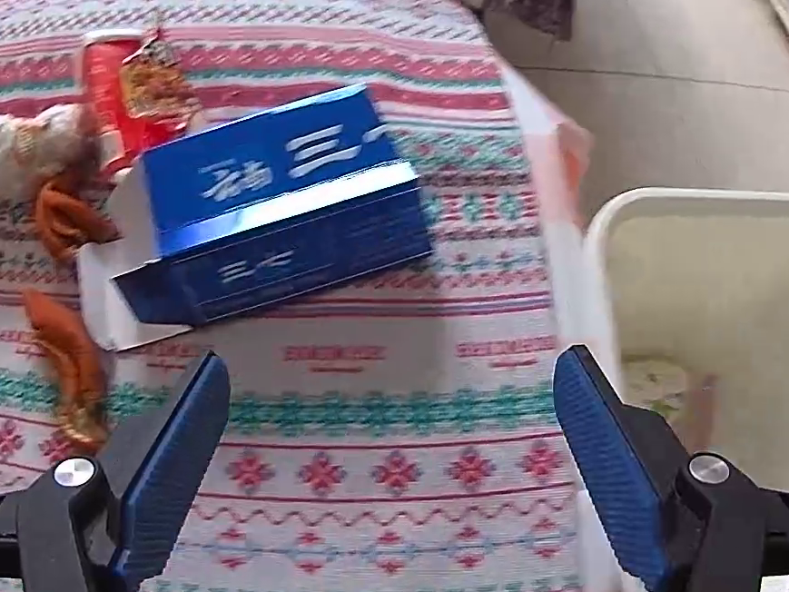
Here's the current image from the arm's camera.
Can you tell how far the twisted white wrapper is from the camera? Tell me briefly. Estimated at 223 mm.
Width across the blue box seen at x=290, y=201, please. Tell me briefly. About 105 mm, judging by the image.
